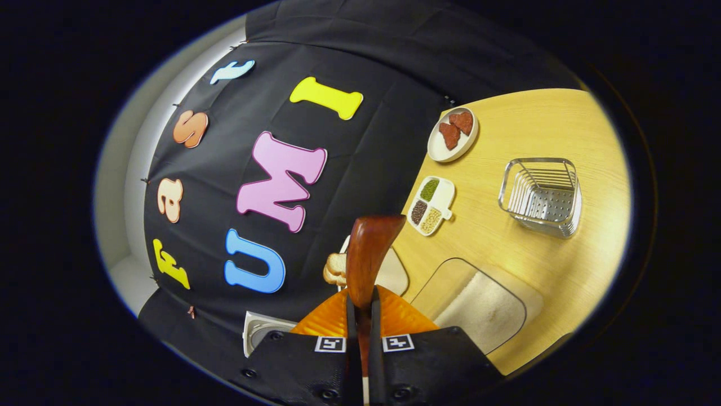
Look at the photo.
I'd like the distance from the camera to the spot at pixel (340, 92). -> 61.0 cm
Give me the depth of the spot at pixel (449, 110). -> 42.6 cm
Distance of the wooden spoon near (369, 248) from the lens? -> 10.0 cm
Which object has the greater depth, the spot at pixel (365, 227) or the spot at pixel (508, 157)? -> The spot at pixel (508, 157)
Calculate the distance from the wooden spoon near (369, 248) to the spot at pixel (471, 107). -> 53.7 cm
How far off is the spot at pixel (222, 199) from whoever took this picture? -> 60.1 cm
